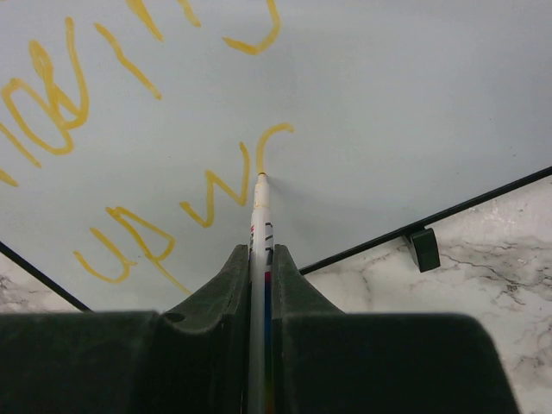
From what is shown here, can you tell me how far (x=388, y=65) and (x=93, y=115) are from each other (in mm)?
140

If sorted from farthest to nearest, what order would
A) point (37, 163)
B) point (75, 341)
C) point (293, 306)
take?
point (37, 163) > point (293, 306) > point (75, 341)

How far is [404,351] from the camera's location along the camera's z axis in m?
0.03

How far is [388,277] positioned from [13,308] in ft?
1.12

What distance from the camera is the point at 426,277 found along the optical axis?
223 mm

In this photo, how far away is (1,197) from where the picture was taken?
18.1cm

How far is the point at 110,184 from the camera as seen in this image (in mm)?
180

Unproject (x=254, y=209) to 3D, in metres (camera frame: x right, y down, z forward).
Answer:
(-0.011, 0.000, 0.160)

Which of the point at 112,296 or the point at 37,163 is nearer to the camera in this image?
the point at 37,163

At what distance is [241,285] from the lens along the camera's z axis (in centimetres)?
9.9

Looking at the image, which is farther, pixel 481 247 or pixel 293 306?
pixel 481 247

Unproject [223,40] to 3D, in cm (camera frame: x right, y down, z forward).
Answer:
(-2.3, -7.2, 14.4)

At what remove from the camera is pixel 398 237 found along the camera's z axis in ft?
0.75

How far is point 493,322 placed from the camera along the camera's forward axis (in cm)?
21.1

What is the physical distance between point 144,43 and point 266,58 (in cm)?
5.2

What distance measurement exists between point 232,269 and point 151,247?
0.11m

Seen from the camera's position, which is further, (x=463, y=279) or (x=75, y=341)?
(x=463, y=279)

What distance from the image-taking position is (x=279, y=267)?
115 mm

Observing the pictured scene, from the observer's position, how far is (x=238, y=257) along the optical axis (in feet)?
0.42

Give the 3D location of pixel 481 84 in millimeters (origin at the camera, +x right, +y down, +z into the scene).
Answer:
(98, -60, 161)

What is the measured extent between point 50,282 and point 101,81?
143 millimetres

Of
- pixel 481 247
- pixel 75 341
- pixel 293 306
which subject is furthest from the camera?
pixel 481 247

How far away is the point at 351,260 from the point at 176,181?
13.0 centimetres
